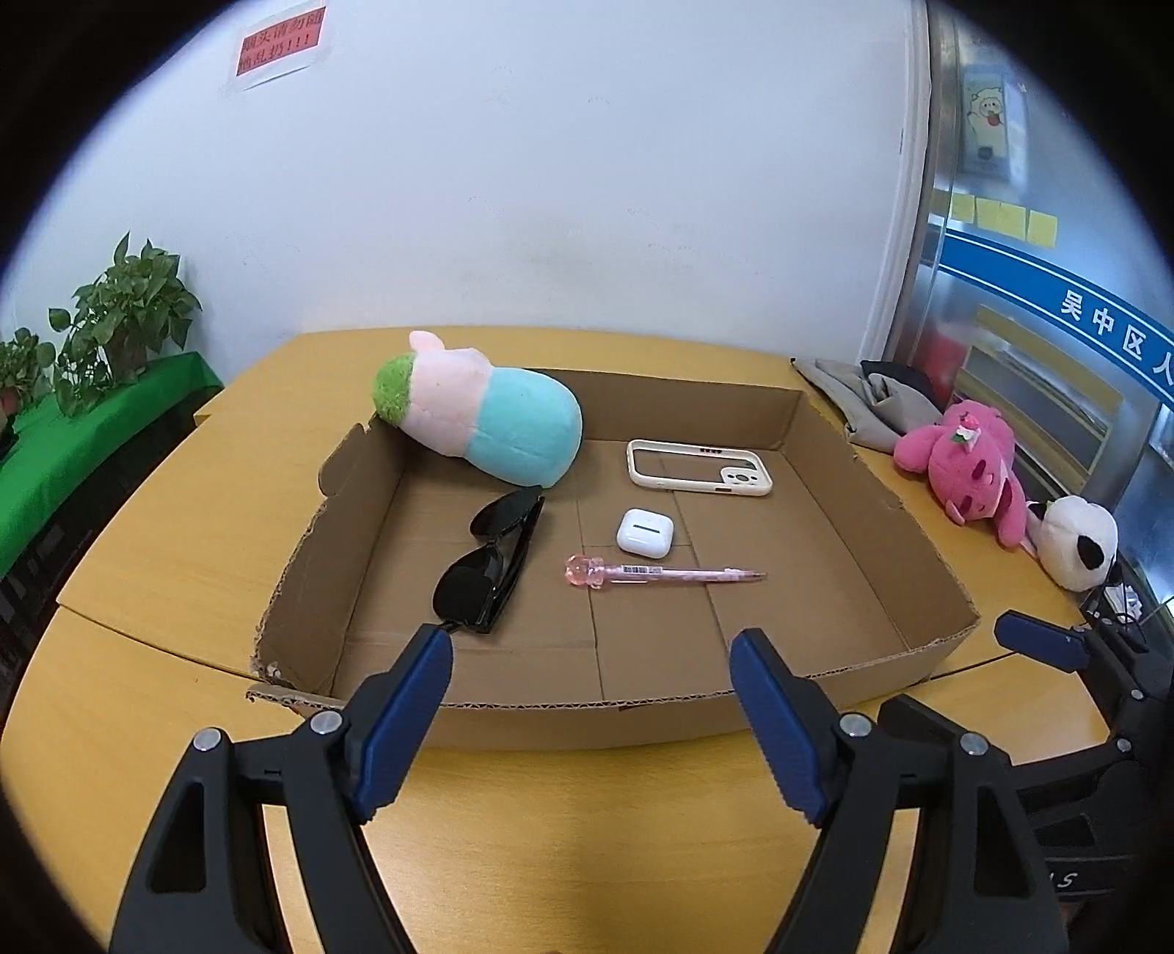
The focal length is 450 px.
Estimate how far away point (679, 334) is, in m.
0.845
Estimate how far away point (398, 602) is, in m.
0.287
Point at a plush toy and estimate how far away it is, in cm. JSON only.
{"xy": [485, 419], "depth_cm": 34.0}
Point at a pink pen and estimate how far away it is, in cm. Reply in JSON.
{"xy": [661, 573], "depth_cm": 32.4}
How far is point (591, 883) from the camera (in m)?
0.164
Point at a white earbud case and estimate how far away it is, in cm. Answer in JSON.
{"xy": [644, 530], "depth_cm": 34.7}
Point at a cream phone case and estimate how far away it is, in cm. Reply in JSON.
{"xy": [699, 479], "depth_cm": 43.0}
